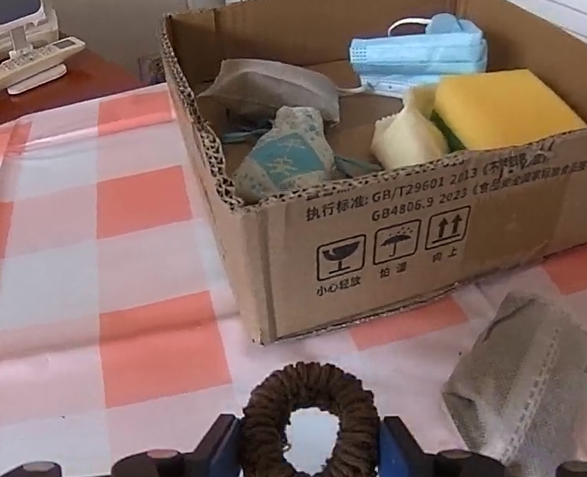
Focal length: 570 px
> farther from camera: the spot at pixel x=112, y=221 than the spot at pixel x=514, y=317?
yes
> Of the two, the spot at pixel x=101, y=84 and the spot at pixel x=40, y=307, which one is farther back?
the spot at pixel x=101, y=84
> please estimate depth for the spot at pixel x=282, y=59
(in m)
0.419 meters
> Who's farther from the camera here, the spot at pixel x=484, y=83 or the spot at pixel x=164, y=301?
the spot at pixel x=484, y=83
